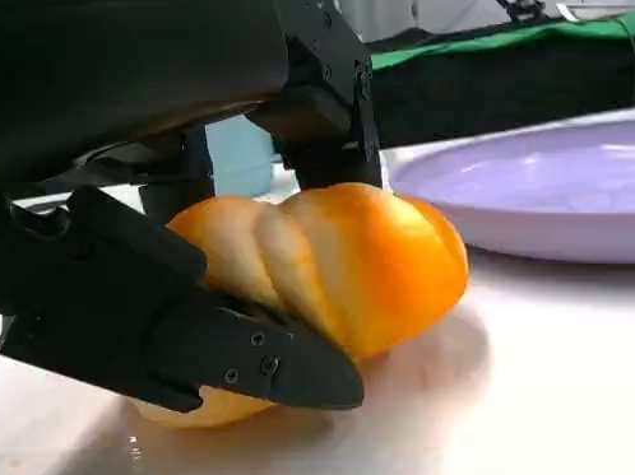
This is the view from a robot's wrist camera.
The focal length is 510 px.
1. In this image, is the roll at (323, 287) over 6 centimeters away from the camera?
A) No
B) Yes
B
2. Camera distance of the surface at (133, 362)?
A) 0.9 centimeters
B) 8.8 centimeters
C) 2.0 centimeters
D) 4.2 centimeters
B
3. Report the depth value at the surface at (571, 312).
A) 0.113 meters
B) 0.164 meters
B
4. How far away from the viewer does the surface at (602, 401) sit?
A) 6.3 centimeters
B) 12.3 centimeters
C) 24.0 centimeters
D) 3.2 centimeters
B
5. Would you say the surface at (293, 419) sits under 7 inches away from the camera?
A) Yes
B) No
A
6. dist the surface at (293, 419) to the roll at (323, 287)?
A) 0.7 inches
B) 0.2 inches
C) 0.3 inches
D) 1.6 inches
D
